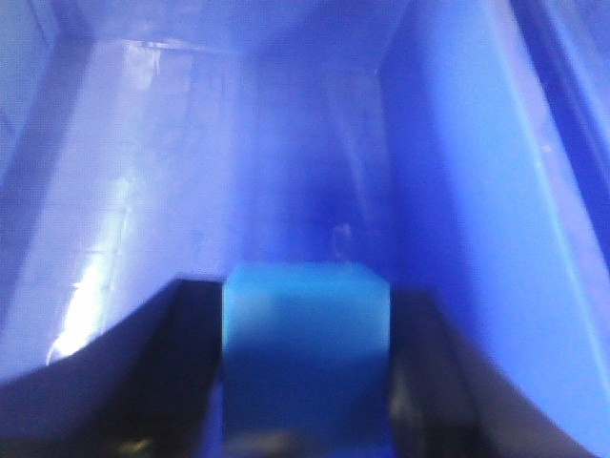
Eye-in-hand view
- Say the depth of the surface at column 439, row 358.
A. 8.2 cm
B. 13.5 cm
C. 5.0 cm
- A
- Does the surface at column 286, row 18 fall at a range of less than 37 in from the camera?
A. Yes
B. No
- A
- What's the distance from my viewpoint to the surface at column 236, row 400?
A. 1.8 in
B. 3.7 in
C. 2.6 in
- B
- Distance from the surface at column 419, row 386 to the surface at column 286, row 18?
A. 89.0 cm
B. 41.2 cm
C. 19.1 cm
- B
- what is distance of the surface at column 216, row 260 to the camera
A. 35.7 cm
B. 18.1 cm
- A
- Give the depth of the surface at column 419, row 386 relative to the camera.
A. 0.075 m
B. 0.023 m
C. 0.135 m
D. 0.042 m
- A
